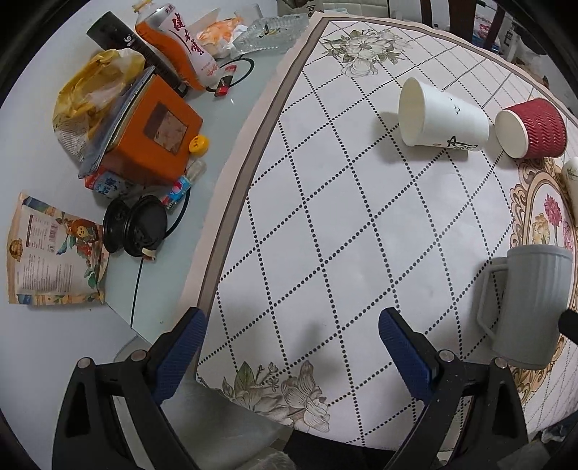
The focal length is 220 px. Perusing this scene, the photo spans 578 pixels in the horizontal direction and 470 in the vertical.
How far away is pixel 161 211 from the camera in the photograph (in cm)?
26.3

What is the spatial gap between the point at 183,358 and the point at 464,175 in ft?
0.925

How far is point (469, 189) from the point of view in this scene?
0.567 ft

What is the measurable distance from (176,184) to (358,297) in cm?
25.9

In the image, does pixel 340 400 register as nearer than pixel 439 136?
No

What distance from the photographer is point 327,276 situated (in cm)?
19.9

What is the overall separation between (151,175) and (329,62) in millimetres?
300

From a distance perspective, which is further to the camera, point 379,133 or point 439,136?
point 379,133

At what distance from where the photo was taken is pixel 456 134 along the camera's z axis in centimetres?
14.6

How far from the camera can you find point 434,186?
0.606ft

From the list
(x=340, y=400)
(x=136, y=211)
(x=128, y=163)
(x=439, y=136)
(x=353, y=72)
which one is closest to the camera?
(x=439, y=136)

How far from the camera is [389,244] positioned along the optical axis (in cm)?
18.9

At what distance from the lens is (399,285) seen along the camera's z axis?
7.11 inches

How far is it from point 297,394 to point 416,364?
16.2 centimetres

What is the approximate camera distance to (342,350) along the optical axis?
183 mm

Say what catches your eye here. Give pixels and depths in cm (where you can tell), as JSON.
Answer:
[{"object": "orange box", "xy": [151, 137], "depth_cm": 20.7}, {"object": "grey ribbed mug", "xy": [529, 303]}, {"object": "snack bag", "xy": [54, 260]}, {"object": "bottle", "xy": [177, 43]}, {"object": "diamond-pattern cloth", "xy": [343, 224], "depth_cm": 20.3}]

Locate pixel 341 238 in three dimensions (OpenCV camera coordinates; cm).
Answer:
(4.7, -0.6, 20.2)

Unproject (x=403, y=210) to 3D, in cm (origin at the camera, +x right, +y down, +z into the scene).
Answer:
(10.7, -3.2, 19.0)
